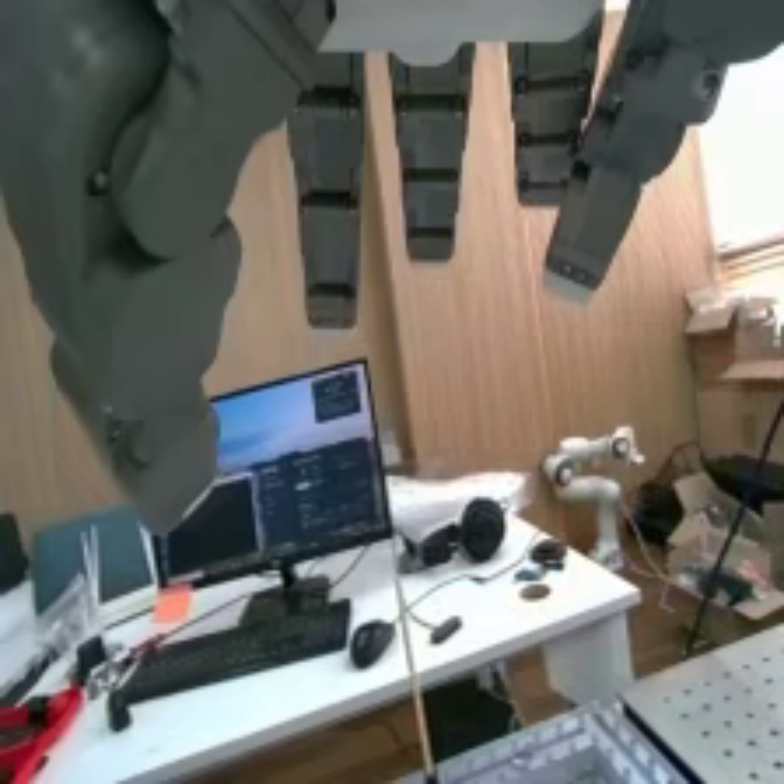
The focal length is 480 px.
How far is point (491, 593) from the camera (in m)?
0.980
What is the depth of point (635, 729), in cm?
48.1
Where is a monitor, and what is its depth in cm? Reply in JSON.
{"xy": [299, 470], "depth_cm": 114.0}
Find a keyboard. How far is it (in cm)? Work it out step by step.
Location: (267, 642)
Edge pixels: (130, 679), (347, 623)
Span in pixels = √((347 - 130)² + (679 - 623)²) = 224 px
Actual span ≈ 43.7 cm
Depth = focal length × actual span / span in pixels = 480 × 43.7 / 224 = 93.6 cm
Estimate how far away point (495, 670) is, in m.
1.247
